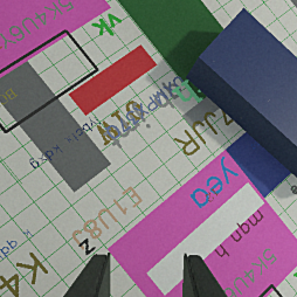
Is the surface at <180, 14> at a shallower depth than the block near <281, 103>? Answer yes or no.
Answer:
no
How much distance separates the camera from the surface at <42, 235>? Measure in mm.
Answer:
about 190 millimetres
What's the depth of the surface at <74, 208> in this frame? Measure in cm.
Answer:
about 19.7 centimetres
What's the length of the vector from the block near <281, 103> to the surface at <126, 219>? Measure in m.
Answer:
about 0.120 metres
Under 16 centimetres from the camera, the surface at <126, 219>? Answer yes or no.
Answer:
no
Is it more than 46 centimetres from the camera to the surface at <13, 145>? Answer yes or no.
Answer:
no
